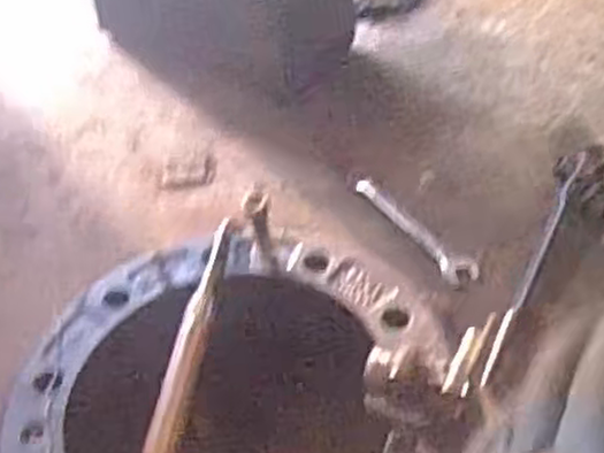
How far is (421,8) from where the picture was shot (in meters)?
1.530

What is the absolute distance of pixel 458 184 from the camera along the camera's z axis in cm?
129.7

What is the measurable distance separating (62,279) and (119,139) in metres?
0.273

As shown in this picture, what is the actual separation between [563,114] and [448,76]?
200mm

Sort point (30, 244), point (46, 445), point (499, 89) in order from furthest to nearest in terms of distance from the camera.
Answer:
point (499, 89)
point (30, 244)
point (46, 445)

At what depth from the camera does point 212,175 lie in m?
1.304

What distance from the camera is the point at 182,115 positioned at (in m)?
1.402

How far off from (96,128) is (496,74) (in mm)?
671

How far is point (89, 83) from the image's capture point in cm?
150.9

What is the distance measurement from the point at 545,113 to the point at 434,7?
0.319m

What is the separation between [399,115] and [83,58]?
1.960 ft

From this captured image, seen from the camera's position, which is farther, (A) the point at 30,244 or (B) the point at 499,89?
(B) the point at 499,89

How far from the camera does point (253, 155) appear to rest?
1.313 m

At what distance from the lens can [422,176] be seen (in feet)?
4.278

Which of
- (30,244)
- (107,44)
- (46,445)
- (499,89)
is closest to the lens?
(46,445)

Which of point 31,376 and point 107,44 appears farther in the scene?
point 107,44

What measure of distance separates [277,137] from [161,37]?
0.271m

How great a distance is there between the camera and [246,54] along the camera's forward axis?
138.9 cm

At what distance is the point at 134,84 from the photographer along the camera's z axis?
1498mm

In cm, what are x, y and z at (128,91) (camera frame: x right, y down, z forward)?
(-30.0, -23.4, 148.0)

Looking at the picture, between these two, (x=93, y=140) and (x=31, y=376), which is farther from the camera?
(x=93, y=140)

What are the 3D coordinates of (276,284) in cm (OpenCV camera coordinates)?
(-2.5, 5.8, 85.1)

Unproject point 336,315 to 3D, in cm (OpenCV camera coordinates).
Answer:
(3.5, 9.0, 85.5)
